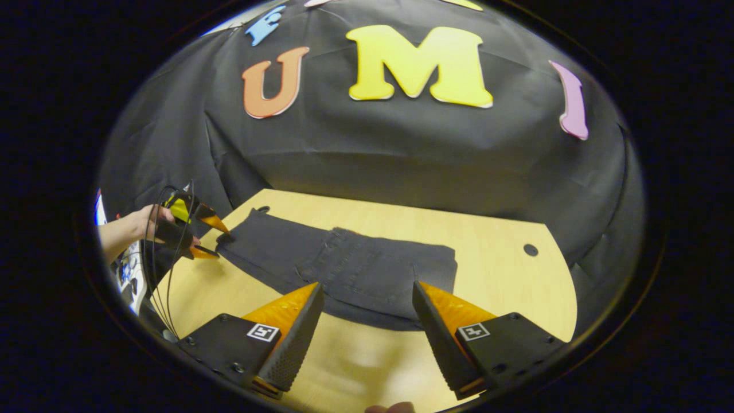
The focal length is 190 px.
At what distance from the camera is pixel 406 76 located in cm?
33.5

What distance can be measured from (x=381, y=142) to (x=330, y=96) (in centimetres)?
22.6

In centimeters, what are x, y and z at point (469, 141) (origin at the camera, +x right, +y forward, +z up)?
(25.5, 38.1, 19.7)

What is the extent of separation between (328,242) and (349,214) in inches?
7.69

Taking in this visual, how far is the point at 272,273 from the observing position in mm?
342

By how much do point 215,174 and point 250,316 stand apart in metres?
1.102

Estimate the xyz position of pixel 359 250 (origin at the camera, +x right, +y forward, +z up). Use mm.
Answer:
(-17, 364, -92)

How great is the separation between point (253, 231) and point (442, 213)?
23.04 inches

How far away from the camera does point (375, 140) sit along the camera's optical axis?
1.536ft

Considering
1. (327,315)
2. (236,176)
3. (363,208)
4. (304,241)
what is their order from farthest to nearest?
(236,176)
(363,208)
(304,241)
(327,315)

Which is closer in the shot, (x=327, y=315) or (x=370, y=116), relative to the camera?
(x=327, y=315)

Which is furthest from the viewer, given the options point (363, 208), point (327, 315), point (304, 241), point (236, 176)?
point (236, 176)

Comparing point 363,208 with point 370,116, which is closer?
point 370,116

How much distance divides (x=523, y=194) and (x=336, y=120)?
2.006ft

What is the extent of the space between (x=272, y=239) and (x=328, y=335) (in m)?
0.312

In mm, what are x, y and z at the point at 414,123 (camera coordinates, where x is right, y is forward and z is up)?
(117, 407, 251)

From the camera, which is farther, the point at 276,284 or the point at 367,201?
the point at 367,201

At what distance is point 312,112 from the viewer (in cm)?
47.6

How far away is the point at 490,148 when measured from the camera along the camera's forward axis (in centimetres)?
36.7

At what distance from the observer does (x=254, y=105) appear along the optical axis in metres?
0.506

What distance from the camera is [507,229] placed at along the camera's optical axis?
444 millimetres

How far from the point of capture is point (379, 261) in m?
0.339

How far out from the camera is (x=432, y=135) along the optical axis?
1.339 feet
